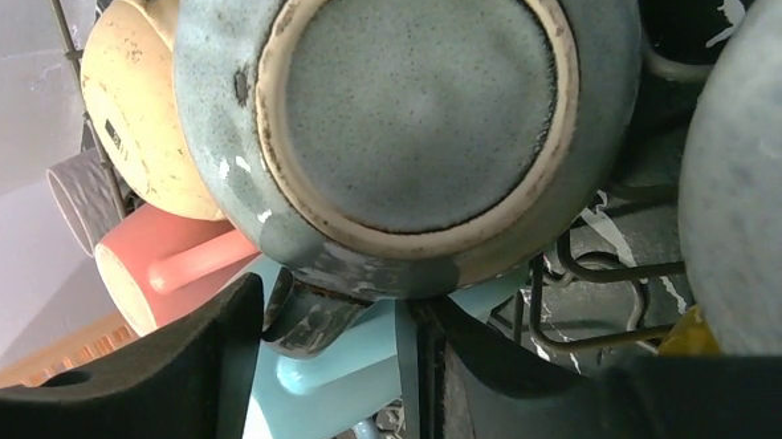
Say how far the tool tip is from the tan cup @ (126, 65). Report lengths in centimeters.
10.2
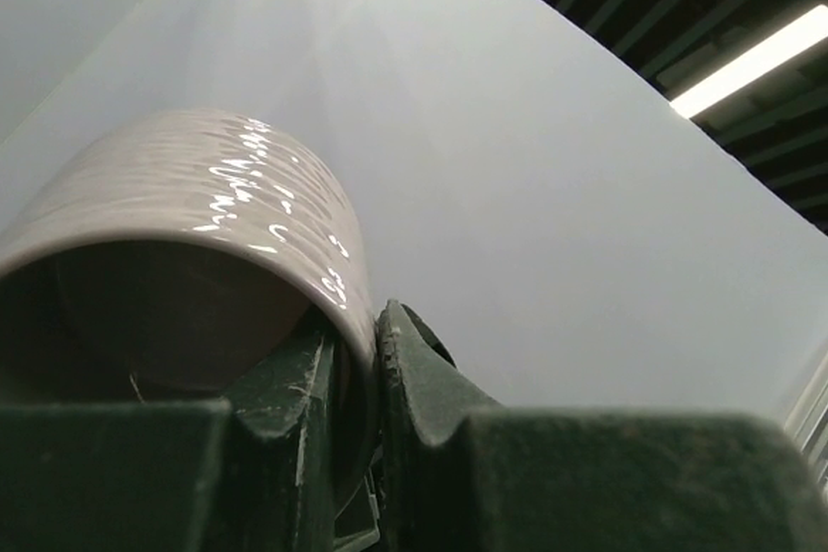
Say how far the tool tip is from the mauve cup @ (243, 216). Report lengths in centimeters.
5.1
